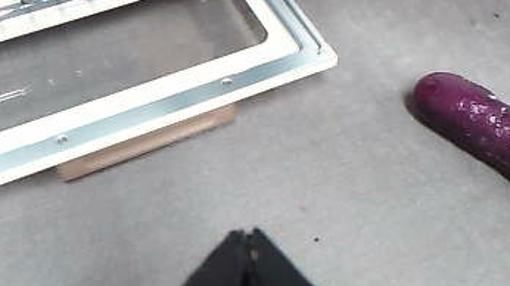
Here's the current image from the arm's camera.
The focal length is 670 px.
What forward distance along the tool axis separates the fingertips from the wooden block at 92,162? Approximately 33.0 cm.
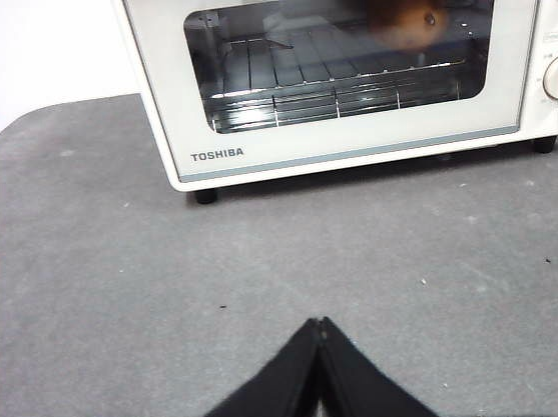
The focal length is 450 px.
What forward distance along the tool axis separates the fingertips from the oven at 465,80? Approximately 28.0 cm.
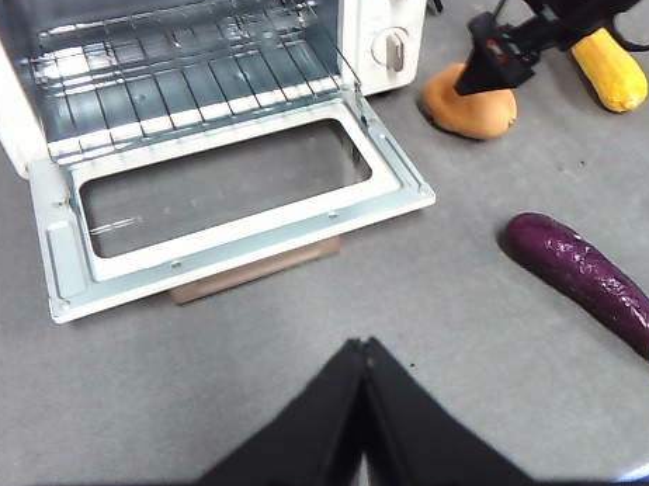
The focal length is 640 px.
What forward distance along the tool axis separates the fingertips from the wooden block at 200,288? Approximately 33.3 cm.
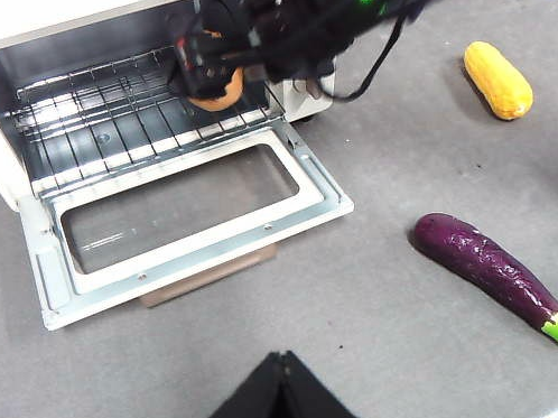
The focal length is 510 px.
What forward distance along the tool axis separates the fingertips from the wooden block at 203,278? Approximately 35.0 cm.
